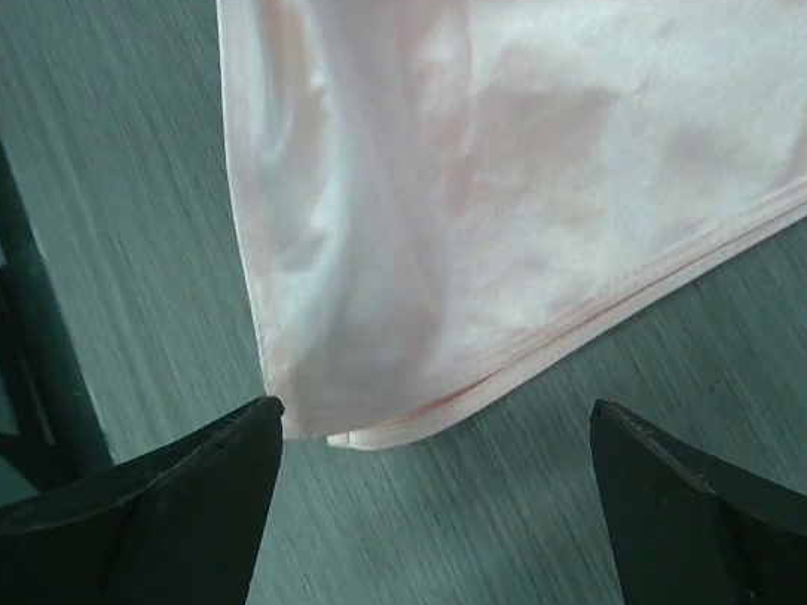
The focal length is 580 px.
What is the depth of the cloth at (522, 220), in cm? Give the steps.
Real span ≈ 17.8 cm
Endpoints: (235, 220), (794, 220)
Span in pixels = 794 - 235 = 559 px
Distance = focal length × real span / span in pixels = 580 × 17.8 / 559 = 18.5 cm
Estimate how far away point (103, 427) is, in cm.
24.1
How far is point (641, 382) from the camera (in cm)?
18.6
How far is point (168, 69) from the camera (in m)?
0.239
